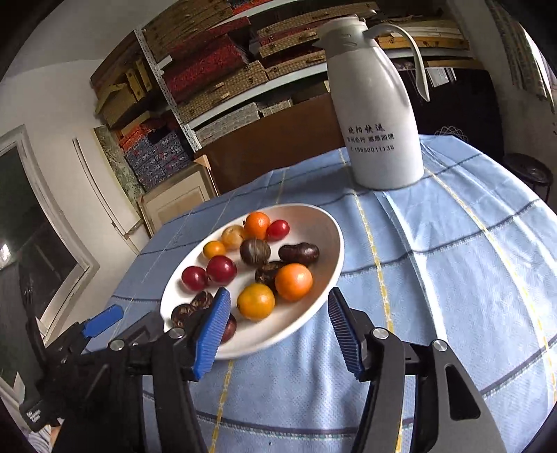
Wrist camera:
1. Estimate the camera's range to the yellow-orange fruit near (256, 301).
Depth: 19.5 cm.
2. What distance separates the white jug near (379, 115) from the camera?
About 25.1 cm from the camera.
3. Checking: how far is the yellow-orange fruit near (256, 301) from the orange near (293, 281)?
roughly 4.0 cm
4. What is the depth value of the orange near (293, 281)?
20.0 cm or so.
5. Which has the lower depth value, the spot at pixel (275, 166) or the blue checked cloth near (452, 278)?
That's the blue checked cloth near (452, 278).
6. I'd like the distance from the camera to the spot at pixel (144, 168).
Looks like 128.0 cm.
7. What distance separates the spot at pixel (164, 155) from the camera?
The spot at pixel (164, 155) sits about 122.4 cm away.
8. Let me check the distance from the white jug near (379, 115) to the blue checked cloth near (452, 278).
Around 23.8 cm, point to point.
